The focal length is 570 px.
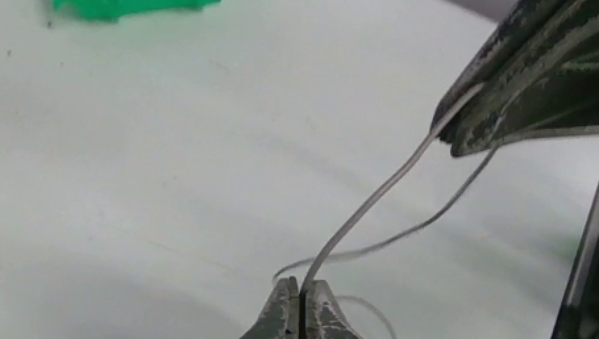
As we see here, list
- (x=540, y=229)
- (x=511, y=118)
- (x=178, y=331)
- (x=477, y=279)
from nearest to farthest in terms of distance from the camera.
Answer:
(x=511, y=118) → (x=178, y=331) → (x=477, y=279) → (x=540, y=229)

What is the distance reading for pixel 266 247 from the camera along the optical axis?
1.555 ft

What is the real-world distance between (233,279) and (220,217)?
5.9cm

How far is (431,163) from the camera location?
0.546 metres

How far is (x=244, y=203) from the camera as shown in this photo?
497mm

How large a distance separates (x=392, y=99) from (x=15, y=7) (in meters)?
0.399

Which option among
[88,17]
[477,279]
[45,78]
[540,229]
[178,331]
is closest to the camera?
[178,331]

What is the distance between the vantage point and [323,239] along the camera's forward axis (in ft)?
1.588

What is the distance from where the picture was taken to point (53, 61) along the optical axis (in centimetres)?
56.4

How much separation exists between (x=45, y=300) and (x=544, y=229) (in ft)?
1.421

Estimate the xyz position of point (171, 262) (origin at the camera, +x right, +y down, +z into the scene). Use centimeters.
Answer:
(-10.3, 7.6, 45.6)

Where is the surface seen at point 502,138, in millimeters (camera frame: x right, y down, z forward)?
(60, -9, 168)

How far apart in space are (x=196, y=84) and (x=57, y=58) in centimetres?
13.8

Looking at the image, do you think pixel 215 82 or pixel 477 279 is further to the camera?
pixel 215 82

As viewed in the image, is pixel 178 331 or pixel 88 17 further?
pixel 88 17

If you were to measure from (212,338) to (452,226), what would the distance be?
0.768ft

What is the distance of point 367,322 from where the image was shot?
1.459ft

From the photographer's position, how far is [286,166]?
0.524 metres

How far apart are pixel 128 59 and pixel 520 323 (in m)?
0.443

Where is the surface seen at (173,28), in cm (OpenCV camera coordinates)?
(-13.1, -14.6, 60.9)

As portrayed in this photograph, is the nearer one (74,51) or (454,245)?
(454,245)

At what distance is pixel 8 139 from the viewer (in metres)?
0.506

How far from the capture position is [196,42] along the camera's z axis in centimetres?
60.1
